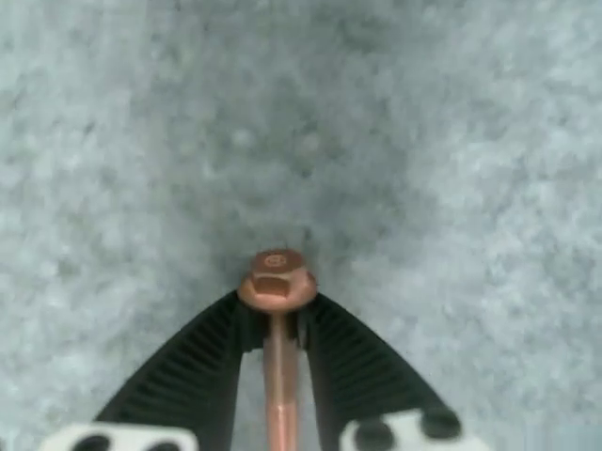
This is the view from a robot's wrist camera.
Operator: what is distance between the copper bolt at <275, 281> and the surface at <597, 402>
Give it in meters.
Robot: 0.126
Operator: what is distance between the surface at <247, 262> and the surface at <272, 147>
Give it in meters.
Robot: 0.036
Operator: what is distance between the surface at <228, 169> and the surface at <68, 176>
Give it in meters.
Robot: 0.044
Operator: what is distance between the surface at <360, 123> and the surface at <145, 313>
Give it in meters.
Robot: 0.087
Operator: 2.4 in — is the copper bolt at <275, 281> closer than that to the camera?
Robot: no
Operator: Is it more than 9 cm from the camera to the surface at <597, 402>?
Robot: yes
